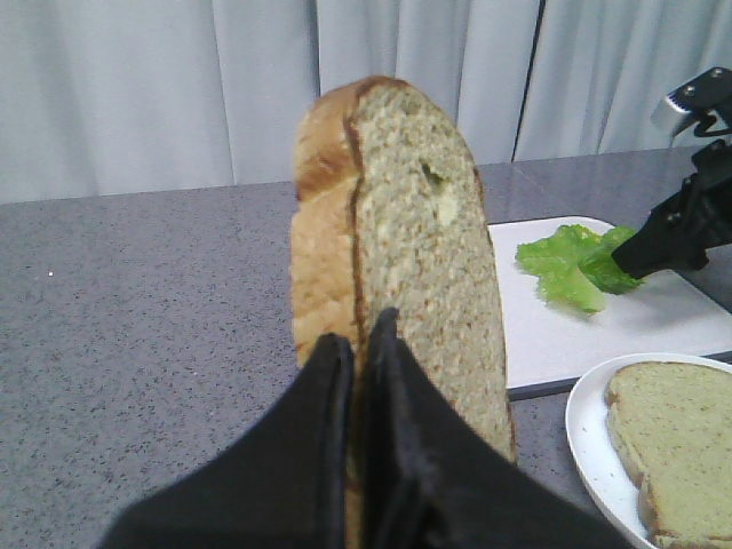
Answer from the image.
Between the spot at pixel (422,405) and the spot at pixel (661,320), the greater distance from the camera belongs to the spot at pixel (661,320).
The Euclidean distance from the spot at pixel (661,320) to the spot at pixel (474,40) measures 42.0 cm.
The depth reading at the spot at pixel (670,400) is 37.2 cm.
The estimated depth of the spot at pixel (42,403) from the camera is 39.3 cm.
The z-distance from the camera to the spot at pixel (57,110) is 63.3 cm.
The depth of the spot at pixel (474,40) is 71.6 cm.
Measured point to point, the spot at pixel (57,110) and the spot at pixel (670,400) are 65.6 cm apart.
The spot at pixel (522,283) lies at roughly 52.3 cm from the camera.
